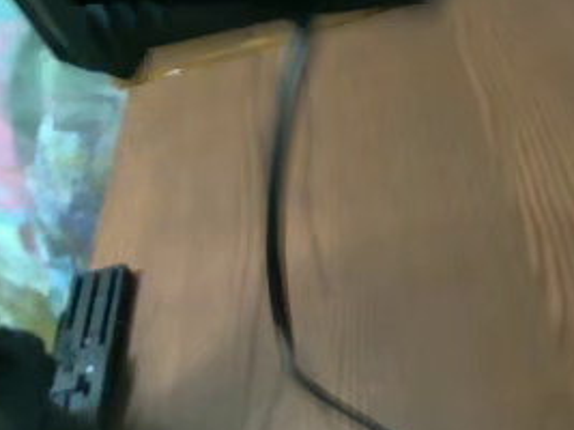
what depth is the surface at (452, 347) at 57.1 cm
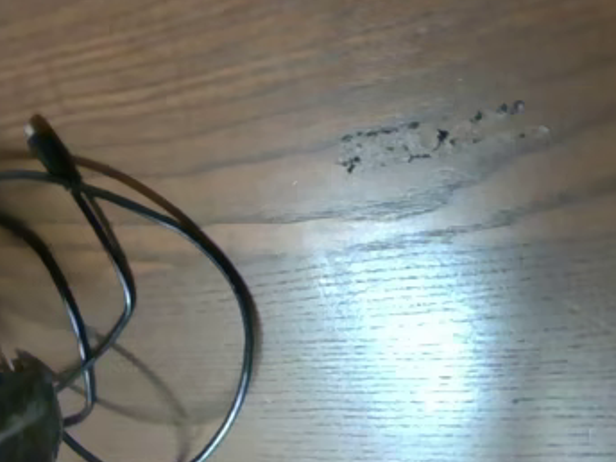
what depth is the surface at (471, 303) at 24.9 cm
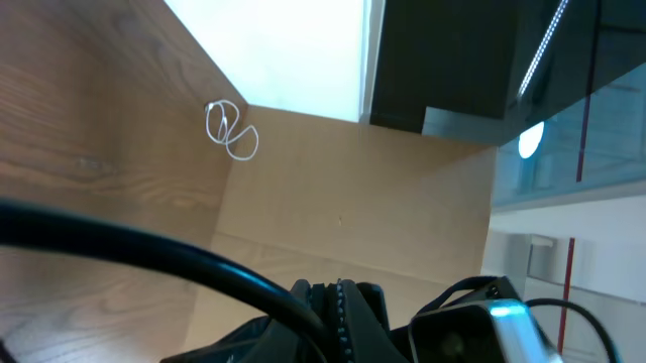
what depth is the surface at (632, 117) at 164.0 cm
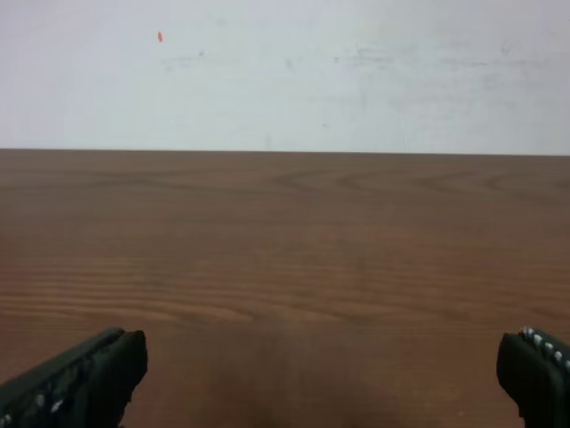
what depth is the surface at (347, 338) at 30.2 cm
